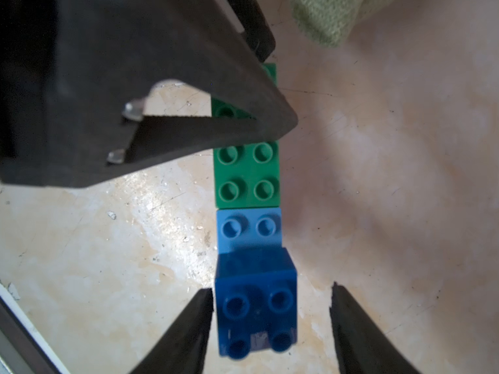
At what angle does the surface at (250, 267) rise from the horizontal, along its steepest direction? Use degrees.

80

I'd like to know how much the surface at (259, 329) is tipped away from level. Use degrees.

8

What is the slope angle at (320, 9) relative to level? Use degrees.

48

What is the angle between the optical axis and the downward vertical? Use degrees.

6

